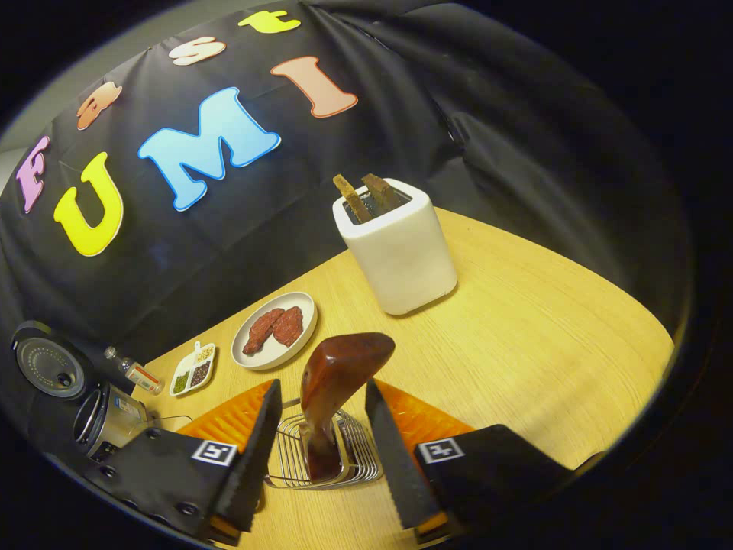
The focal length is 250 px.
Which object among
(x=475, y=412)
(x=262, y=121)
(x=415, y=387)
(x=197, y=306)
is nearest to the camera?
(x=475, y=412)

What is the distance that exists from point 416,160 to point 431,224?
20.98 inches

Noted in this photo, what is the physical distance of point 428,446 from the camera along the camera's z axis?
67 millimetres

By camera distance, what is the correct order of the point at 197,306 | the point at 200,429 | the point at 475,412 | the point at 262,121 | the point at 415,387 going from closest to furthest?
the point at 200,429, the point at 475,412, the point at 415,387, the point at 262,121, the point at 197,306

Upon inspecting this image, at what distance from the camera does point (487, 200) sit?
0.705 metres

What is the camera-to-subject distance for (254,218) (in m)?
0.580

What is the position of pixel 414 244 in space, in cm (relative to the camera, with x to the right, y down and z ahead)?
(5.6, -3.8, 27.2)

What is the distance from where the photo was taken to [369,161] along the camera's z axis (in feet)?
2.055

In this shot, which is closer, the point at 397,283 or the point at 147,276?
the point at 397,283

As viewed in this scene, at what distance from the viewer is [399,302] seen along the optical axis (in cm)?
32.2

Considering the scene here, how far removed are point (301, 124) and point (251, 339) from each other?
2.024ft

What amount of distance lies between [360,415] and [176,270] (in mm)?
647

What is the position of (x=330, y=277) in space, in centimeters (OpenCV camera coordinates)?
(-8.2, 0.7, 55.3)

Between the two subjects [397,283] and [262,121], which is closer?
[397,283]

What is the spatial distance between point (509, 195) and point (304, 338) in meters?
0.713

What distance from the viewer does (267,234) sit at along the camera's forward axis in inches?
24.02

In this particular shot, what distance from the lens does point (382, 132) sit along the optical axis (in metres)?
0.603

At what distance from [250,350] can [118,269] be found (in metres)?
0.558

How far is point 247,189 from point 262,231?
0.137 metres

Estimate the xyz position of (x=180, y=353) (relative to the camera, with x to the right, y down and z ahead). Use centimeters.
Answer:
(-54.5, 27.1, 54.1)

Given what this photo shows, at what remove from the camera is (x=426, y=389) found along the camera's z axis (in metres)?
0.234

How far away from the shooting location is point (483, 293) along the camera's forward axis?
31.1 centimetres

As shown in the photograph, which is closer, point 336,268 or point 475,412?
point 475,412
